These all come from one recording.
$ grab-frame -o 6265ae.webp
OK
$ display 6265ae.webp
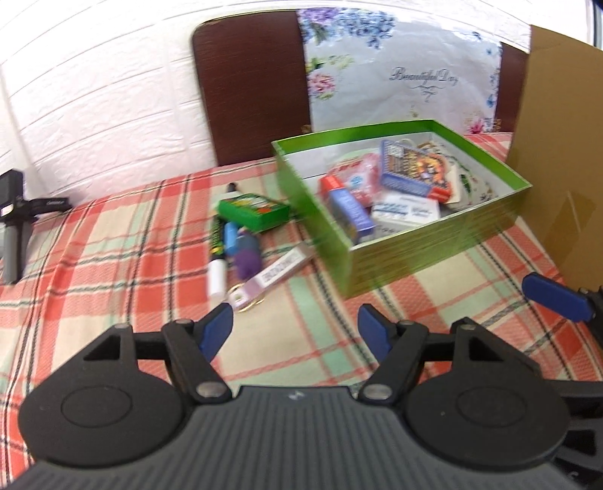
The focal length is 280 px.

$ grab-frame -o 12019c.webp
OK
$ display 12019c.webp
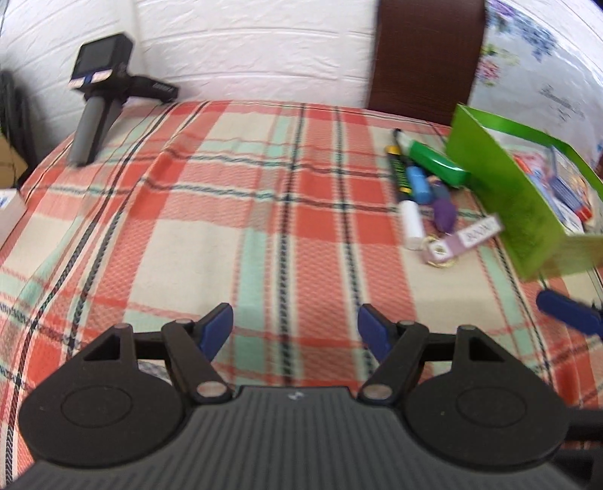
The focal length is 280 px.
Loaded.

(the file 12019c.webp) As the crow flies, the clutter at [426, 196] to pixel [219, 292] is 188 mm.
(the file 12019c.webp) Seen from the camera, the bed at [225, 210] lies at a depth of 222 mm.
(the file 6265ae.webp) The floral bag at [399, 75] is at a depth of 409 mm.
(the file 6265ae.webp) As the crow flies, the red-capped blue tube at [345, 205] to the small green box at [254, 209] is 96 mm.
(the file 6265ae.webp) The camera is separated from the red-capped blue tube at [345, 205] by 248 mm.
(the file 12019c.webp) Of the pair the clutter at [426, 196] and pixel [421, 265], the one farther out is the clutter at [426, 196].
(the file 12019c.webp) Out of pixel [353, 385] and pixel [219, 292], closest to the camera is pixel [353, 385].
